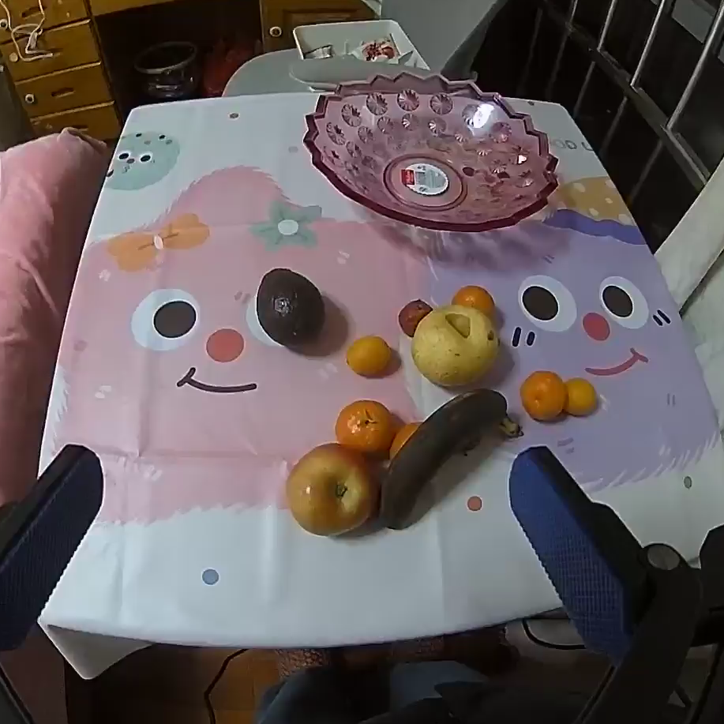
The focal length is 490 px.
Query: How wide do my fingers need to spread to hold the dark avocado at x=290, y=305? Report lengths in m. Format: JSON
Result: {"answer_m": 0.062}
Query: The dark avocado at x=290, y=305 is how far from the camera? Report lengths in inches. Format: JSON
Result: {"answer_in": 15.5}
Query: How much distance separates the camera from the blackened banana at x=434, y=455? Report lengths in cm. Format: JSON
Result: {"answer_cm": 31.6}
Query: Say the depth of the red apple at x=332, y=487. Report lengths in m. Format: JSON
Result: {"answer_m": 0.312}
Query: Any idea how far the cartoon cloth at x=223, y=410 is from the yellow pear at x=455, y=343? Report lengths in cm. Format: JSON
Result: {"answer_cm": 19.6}
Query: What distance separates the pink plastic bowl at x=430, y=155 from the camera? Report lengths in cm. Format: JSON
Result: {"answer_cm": 56.1}
